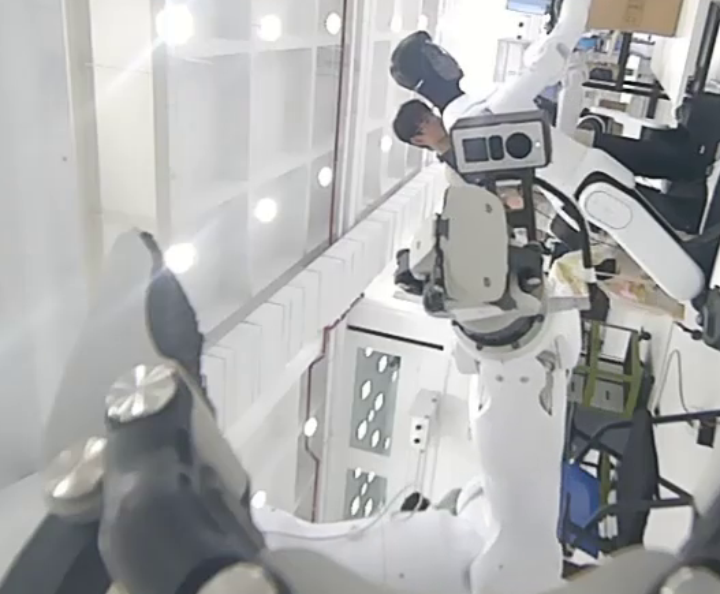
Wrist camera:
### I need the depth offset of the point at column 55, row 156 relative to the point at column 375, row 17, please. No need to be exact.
-1.5 m

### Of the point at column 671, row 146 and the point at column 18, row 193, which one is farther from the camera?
the point at column 18, row 193

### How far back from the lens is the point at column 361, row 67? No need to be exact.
5.8 m

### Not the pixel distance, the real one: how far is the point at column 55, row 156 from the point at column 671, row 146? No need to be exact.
3.7 m

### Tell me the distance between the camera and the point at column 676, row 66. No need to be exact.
1.4 m

